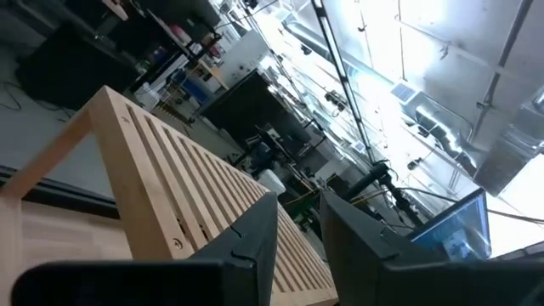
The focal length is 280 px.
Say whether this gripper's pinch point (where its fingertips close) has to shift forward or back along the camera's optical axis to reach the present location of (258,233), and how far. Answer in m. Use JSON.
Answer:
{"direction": "back", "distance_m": 0.039}

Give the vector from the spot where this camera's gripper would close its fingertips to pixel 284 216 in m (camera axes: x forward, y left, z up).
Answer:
(0.405, -0.008, -0.094)

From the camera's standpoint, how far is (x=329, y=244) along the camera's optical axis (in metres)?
0.092

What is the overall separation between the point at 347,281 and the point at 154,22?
311.1 cm

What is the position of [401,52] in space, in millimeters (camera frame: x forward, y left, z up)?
(3727, -1733, 1410)

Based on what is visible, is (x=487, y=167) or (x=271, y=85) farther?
(x=271, y=85)

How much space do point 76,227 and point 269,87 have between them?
487.9 cm

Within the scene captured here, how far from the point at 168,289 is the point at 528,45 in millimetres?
3386

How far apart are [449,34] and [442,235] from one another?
111.66 inches

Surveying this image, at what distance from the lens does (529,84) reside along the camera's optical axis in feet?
8.563

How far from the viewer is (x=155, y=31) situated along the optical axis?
276.1 cm

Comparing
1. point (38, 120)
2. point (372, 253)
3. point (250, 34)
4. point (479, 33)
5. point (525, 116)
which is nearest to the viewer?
point (372, 253)

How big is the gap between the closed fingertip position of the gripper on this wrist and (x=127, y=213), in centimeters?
14.6

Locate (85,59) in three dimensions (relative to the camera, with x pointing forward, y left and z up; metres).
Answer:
(1.957, 1.358, 0.688)

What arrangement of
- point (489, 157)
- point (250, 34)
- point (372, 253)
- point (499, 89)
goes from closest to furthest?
point (372, 253), point (499, 89), point (489, 157), point (250, 34)

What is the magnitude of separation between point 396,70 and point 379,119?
110.7cm

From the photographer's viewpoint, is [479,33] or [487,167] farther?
[487,167]

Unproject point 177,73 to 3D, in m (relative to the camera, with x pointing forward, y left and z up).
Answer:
(3.367, 1.193, 1.009)

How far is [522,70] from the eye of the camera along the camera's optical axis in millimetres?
2582

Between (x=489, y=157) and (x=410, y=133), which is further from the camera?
(x=410, y=133)

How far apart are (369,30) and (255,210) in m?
4.493

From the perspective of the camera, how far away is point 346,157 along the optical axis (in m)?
4.865

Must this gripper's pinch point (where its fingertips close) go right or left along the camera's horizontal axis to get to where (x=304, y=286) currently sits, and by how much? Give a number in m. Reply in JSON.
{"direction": "right", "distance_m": 0.025}

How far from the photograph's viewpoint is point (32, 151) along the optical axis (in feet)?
4.945

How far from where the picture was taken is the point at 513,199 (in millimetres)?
3629

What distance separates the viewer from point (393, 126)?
16.244 feet

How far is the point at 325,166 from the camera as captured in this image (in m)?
4.875
